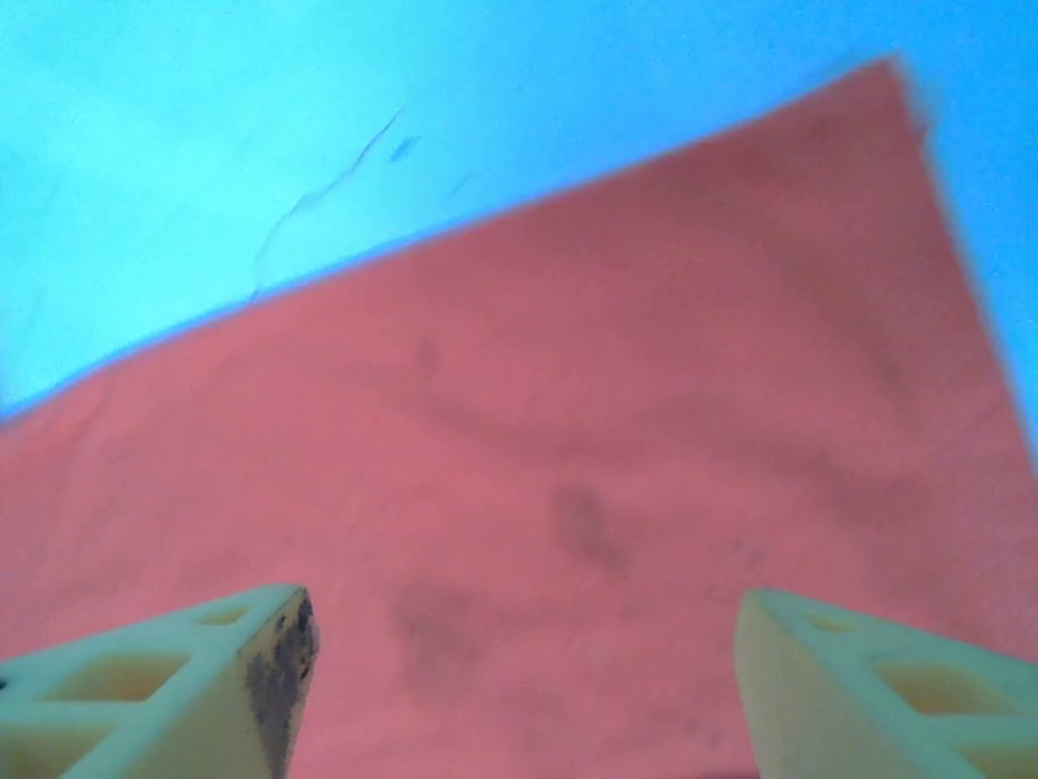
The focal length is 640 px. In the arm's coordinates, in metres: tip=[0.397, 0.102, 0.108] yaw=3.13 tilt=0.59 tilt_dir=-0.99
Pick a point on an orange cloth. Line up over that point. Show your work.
Orange cloth: at (527, 442)
Going straight down, the gripper lands at: (638, 513)
Offset right in the picture ≈ -0.033 m
Offset up in the picture ≈ 0.019 m
Picture right, in the arm's axes = (cos(yaw), sin(yaw)) = (cos(3.13), sin(3.13)) = (-1.000, 0.012)
Picture up, in the arm's axes = (-sin(yaw), cos(yaw)) = (-0.012, -1.000)
Move = offset right × picture right + offset up × picture up = -0.033 × (-1.000, 0.012) + 0.019 × (-0.012, -1.000) = (0.033, -0.019) m
Goal = tip + move = (0.397, 0.102) + (0.033, -0.019) = (0.430, 0.083) m
Length of the move = √(0.033² + (-0.019)²) = 0.038 m
Lined up to begin with (within 0.02 m)? 0.038 ≥ 0.02, so no
